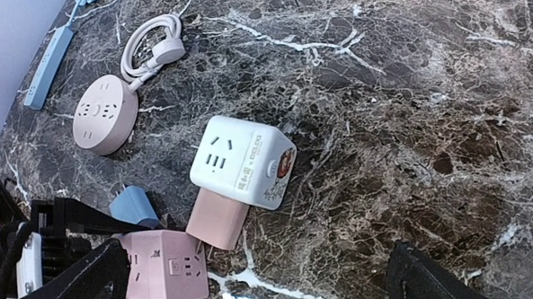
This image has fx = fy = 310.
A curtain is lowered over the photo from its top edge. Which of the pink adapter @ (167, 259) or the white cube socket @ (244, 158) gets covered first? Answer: the white cube socket
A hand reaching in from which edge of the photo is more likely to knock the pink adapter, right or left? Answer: left
